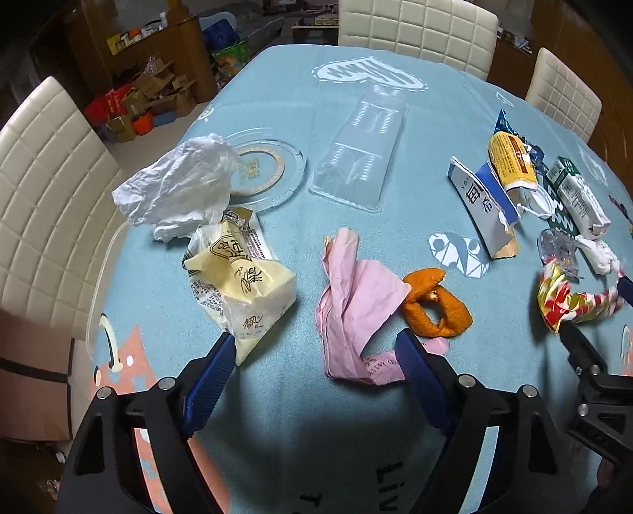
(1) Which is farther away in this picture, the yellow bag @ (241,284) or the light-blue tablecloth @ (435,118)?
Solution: The light-blue tablecloth, by depth.
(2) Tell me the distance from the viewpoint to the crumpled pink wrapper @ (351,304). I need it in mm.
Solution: The depth is 102 millimeters.
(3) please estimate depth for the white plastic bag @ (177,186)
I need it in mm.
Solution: I'd estimate 116 millimeters.
